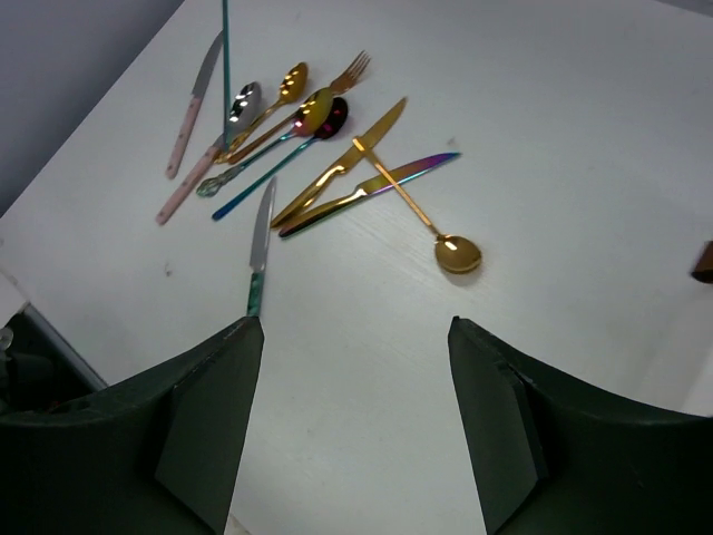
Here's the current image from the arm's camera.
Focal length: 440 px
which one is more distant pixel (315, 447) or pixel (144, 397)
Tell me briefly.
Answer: Farther: pixel (315, 447)
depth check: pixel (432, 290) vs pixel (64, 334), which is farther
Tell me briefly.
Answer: Pixel (64, 334), by depth.
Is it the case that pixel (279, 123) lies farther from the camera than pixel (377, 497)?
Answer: yes
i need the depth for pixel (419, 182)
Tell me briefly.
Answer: Looks like 474 mm.
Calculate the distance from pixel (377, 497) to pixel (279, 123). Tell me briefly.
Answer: ~427 mm
